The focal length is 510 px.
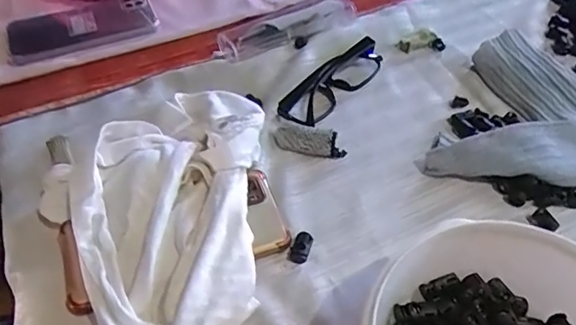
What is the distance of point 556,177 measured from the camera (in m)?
0.412

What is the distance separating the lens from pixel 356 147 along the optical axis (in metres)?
0.475

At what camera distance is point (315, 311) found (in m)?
0.366

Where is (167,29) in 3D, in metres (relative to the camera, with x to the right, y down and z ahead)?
(-0.151, -0.166, 0.641)

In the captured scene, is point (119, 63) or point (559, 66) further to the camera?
point (119, 63)

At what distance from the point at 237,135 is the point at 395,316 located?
0.183 metres

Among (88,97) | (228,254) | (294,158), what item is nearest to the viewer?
(228,254)

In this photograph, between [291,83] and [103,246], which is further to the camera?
[291,83]

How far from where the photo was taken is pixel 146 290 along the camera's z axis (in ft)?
1.207

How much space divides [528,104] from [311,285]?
275mm

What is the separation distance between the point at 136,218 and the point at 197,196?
50 millimetres

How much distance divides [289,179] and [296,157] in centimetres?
2.6

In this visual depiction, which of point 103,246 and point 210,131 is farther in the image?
point 210,131

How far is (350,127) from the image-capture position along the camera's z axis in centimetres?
49.7

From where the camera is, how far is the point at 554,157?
41.6 centimetres

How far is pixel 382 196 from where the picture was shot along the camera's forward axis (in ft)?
1.444

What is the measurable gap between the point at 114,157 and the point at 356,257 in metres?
0.224

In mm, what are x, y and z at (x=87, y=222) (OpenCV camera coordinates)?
(-153, 46, 390)

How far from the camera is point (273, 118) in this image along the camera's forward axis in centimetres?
49.9

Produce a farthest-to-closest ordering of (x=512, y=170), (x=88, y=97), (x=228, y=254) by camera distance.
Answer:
1. (x=88, y=97)
2. (x=512, y=170)
3. (x=228, y=254)

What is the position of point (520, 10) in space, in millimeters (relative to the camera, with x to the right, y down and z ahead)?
(277, -181, 609)

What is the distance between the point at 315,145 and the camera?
46.6cm
